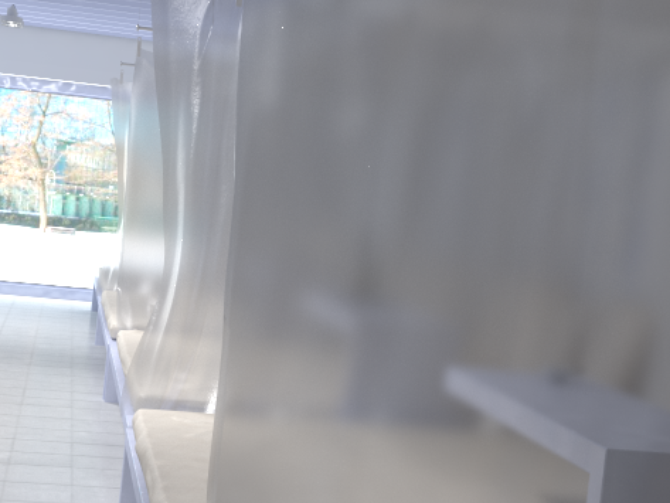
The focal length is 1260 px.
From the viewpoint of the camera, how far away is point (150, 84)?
6552mm

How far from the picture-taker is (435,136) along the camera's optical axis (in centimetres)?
234

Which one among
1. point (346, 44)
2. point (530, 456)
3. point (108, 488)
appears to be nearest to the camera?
point (346, 44)

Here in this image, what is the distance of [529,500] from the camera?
2414mm

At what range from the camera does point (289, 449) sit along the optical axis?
2322 millimetres

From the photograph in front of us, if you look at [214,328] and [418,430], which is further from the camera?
[214,328]

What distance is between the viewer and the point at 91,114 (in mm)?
13143

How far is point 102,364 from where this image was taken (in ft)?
25.7

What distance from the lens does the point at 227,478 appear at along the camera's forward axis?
2281mm

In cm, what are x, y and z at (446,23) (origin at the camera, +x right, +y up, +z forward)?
(21, 42, 233)

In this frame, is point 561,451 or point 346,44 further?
point 561,451

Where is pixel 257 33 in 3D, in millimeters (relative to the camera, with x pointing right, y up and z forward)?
(-139, 387, 2224)

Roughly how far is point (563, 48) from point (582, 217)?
32cm

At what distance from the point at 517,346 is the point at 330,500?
456 mm

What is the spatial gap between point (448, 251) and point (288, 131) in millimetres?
376

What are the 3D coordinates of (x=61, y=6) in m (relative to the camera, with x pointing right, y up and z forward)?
(-2.17, 1.95, 9.91)

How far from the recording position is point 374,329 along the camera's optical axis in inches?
91.6

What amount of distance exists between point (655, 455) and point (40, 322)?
7.79m

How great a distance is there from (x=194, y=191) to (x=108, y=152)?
9.05m

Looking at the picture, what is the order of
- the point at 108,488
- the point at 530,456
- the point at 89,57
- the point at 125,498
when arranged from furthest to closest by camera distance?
1. the point at 89,57
2. the point at 108,488
3. the point at 125,498
4. the point at 530,456

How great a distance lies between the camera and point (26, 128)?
1301 centimetres

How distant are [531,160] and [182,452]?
170 cm

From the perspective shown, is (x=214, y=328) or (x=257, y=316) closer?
(x=257, y=316)
